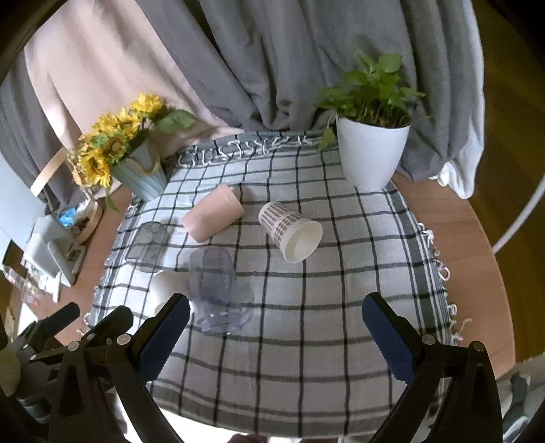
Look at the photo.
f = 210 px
<question>Does the width of the pink cup seen at (220,208) fall short of 9 cm? True or false?</question>
<answer>True.</answer>
<question>quick one: does the checked cloth seen at (303,369) move right or left to get to the pink cup seen at (220,208)?</question>
<answer>Left.</answer>
<question>In terms of the image's left and right, which way does the white plant pot seen at (371,151) go to reach the pink cup seen at (220,208)?</question>
<answer>Left.</answer>
